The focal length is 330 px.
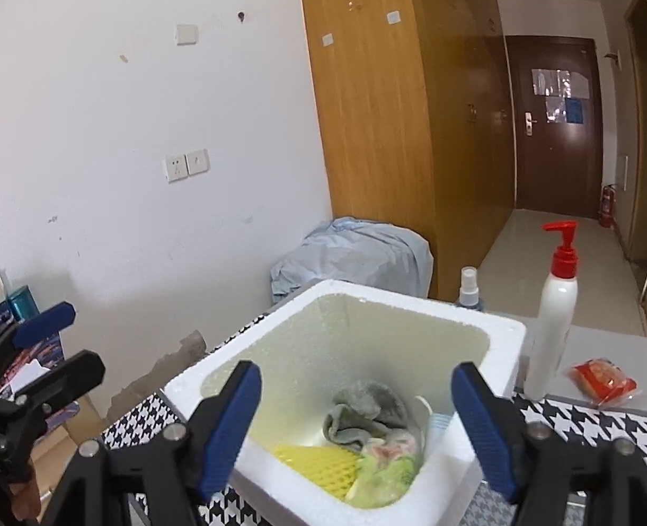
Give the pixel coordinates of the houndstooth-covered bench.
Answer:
[620,429]

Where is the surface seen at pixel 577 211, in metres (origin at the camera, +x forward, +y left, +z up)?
(2.749, -2.779, 0.623)

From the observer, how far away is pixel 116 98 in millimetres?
821

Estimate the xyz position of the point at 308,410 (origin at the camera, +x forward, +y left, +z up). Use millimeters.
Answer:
(276, 16, -134)

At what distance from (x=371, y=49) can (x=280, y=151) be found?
24.54 inches

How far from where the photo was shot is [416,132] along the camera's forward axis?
126.3 cm

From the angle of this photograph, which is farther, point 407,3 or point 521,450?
point 407,3

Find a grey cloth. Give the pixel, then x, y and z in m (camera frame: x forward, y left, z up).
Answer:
(363,410), at (0.234, -0.030, -0.115)

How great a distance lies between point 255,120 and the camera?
1.267 m

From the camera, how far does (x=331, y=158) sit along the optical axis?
1.604m

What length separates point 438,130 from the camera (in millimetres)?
1287

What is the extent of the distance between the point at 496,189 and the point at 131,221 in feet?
8.330

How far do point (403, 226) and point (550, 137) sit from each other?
2.633 m

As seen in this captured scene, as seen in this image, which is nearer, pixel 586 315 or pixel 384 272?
pixel 384 272

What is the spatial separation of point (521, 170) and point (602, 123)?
45.71 inches

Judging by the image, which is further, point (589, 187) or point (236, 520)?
point (589, 187)

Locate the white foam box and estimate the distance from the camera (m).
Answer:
[355,519], 0.094 m

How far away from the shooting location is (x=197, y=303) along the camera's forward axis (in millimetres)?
1203

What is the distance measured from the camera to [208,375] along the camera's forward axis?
0.636 feet

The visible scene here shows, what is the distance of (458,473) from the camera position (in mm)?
103
